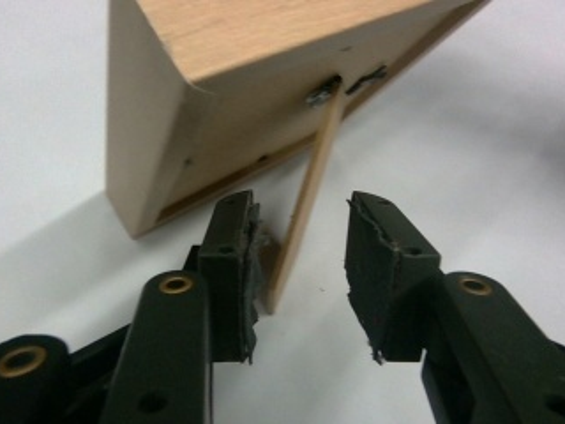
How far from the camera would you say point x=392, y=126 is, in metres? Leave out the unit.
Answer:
0.238
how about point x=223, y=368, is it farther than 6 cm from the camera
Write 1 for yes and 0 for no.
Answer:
1
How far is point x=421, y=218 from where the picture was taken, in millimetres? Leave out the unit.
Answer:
199
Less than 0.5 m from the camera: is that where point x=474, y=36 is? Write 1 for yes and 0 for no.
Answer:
1
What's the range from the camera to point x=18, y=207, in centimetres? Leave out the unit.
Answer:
16.2
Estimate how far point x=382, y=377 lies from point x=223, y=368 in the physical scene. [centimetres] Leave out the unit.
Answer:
6.1
